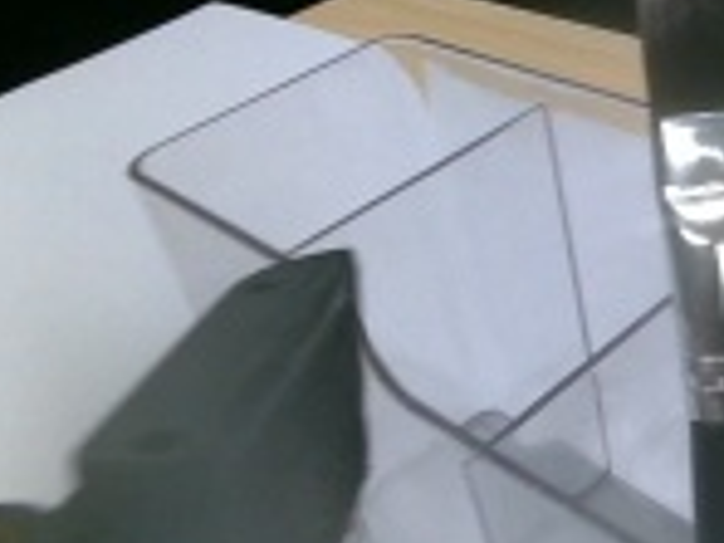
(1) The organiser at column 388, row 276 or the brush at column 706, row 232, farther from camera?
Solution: the organiser
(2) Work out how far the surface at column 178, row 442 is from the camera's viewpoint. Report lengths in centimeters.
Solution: roughly 7.3 centimeters
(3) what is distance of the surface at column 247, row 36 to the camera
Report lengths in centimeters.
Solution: roughly 52.3 centimeters
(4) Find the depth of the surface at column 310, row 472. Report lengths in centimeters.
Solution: roughly 8.7 centimeters
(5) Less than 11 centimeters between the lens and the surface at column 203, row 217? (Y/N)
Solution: N
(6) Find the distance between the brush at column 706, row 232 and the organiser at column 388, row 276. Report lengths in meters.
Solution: roughly 0.055 meters
